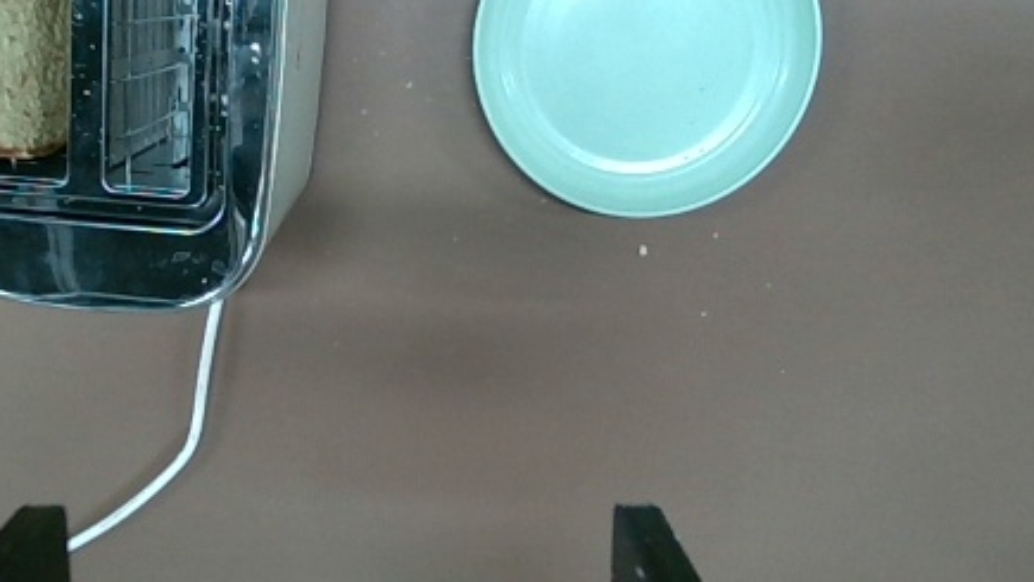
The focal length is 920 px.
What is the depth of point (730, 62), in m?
0.542
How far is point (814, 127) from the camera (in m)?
0.554
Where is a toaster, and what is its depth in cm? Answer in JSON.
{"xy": [110, 1], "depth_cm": 37.6}
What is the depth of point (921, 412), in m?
0.588
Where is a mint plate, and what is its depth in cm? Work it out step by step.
Location: (650, 41)
Edge pixels: (471, 43), (821, 43)
Size in the image = 821 − 471 = 350 px
Real size ≈ 20.0 cm
Depth = focal length × real size ÷ size in the image = 920 × 20.0 ÷ 350 = 52.6 cm
